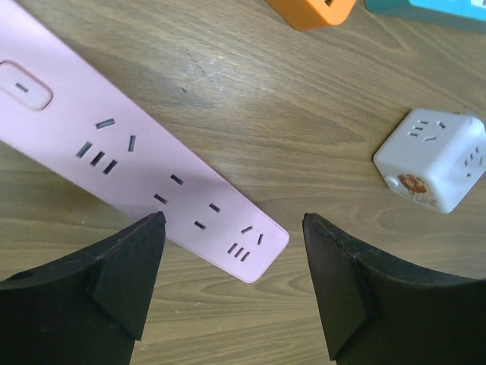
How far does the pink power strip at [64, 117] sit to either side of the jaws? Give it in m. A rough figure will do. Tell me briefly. Something like 0.06 m left.
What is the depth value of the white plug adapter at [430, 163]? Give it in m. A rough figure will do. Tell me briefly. 0.21 m.
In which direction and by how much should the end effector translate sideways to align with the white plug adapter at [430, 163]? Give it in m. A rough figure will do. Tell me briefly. 0.14 m right, approximately.
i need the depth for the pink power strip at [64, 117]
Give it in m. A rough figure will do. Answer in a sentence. I'd estimate 0.12 m.
